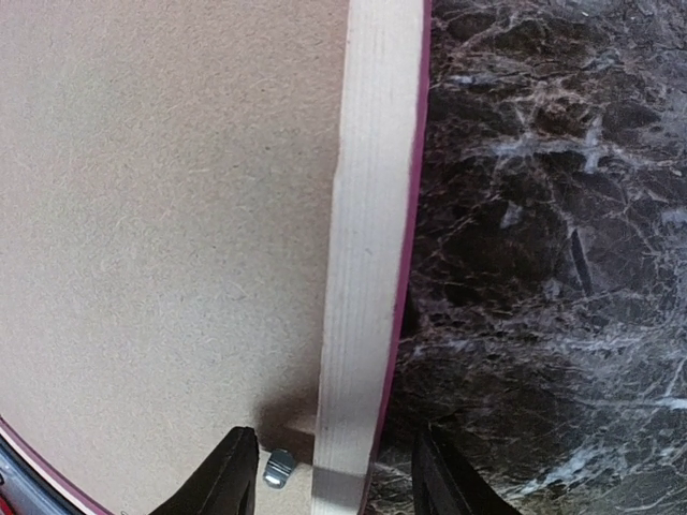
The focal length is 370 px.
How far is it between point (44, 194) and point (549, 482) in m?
0.203

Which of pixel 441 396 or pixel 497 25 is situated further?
pixel 441 396

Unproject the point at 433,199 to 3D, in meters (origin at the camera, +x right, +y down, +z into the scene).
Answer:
(0.023, -0.014, 0.081)

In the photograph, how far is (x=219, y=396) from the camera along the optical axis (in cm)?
10.3

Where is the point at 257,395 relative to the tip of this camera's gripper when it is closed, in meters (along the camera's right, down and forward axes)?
(-0.022, -0.013, 0.005)

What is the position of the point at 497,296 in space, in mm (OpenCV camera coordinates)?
(39, 9, 81)

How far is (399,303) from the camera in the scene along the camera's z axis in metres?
0.083

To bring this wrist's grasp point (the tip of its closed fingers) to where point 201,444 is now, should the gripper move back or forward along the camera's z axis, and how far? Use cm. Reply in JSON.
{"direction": "forward", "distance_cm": 1.8}

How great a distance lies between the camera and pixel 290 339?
92 millimetres

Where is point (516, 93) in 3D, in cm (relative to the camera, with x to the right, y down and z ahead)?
(4.1, -3.7, 7.0)

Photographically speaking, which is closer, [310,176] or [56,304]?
[310,176]

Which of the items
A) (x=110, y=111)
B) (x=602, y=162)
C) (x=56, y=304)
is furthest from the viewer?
(x=56, y=304)

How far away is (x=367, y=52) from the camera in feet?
0.225

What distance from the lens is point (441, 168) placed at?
7.9 centimetres

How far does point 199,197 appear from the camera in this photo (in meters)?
0.088

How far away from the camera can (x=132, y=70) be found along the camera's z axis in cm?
8.5

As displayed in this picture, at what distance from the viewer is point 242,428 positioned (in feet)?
0.292

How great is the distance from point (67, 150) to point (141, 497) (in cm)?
16.0

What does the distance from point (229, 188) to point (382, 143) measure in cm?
3.8

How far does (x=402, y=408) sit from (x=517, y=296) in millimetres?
44

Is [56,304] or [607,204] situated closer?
[607,204]

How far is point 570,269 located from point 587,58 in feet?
0.165

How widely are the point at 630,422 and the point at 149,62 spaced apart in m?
0.170

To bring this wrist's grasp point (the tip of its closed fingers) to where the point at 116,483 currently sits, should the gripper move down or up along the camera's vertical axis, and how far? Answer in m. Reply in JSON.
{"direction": "down", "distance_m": 0.065}

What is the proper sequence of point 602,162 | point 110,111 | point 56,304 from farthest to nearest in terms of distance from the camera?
1. point 56,304
2. point 110,111
3. point 602,162

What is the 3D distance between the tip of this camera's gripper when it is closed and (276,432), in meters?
0.019

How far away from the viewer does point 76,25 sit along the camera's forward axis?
3.53 inches
